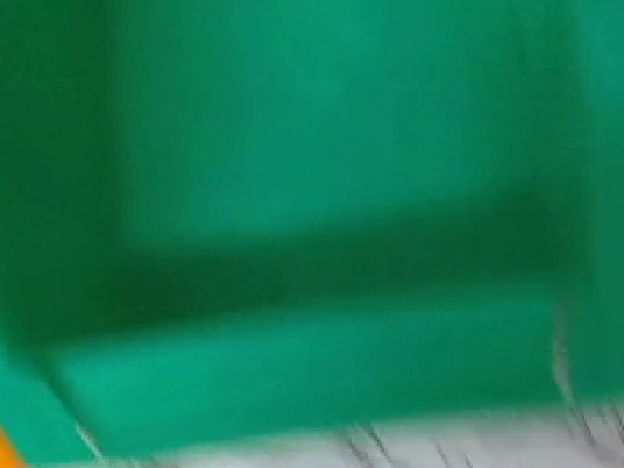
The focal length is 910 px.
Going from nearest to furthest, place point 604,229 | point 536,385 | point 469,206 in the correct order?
point 604,229 < point 536,385 < point 469,206

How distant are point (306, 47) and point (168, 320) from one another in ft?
0.232

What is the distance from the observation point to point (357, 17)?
21.7 centimetres

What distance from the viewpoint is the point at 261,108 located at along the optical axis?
0.713 ft

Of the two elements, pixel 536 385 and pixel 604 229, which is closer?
pixel 604 229

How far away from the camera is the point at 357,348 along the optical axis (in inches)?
6.18

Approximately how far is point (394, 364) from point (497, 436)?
4.4 cm

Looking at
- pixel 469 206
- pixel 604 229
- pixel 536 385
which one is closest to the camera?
pixel 604 229

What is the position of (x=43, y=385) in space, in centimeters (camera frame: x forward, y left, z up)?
(16.3, 4.9, -2.8)

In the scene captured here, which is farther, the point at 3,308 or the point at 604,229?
the point at 3,308

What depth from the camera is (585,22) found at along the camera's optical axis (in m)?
0.125

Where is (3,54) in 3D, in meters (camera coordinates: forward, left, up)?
(0.177, 0.058, 0.033)

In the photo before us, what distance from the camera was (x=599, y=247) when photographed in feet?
0.449

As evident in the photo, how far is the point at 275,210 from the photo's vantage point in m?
0.210

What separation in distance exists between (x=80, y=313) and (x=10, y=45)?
0.054 m

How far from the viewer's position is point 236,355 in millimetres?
160

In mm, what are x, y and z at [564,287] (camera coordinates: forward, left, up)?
(148, -41, -9)

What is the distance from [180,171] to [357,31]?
0.171 ft

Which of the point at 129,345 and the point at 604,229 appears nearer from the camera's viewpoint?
the point at 604,229

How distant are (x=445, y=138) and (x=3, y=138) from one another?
0.305ft

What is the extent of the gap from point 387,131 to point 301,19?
0.115 feet

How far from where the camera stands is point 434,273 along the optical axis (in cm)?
19.8

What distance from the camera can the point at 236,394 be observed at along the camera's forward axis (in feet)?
0.539
